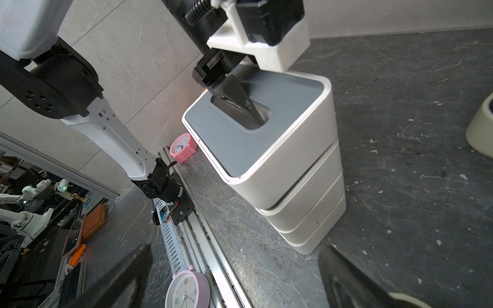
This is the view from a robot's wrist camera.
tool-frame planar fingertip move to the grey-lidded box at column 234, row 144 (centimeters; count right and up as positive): 0, 2
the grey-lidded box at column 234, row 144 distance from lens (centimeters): 17
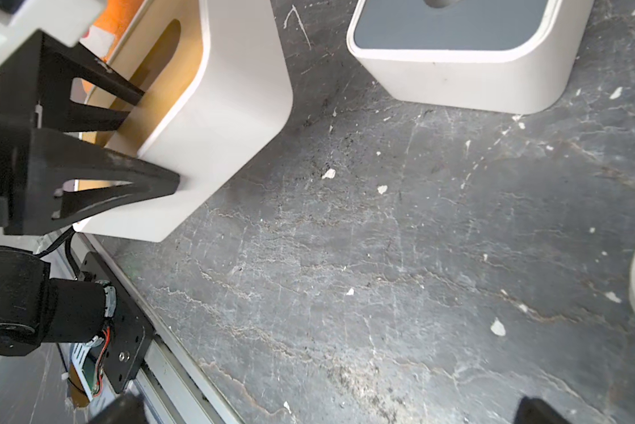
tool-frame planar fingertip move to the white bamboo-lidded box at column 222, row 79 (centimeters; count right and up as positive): -6, 5
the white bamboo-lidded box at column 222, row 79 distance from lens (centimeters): 19
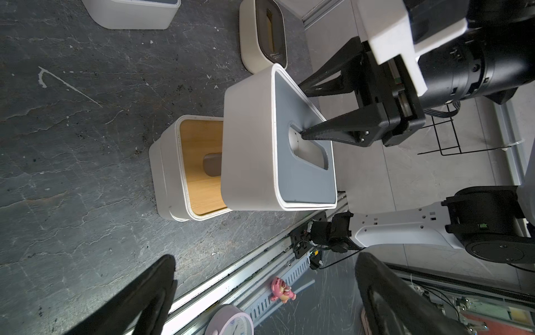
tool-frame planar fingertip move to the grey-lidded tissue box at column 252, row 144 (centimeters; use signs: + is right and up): -1, 3
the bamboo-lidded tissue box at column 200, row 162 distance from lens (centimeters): 24
